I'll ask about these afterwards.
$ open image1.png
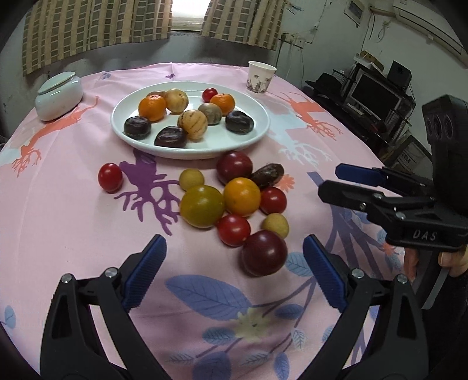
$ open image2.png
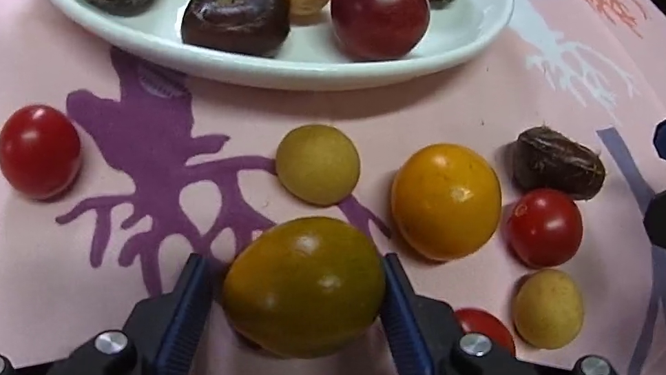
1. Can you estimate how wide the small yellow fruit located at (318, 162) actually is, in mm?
27
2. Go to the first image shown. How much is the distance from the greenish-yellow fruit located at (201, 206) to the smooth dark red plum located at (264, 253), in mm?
64
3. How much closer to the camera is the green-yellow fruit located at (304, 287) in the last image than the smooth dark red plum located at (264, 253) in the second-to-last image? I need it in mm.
30
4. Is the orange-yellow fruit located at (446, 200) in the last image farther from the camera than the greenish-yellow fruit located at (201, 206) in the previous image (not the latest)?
No
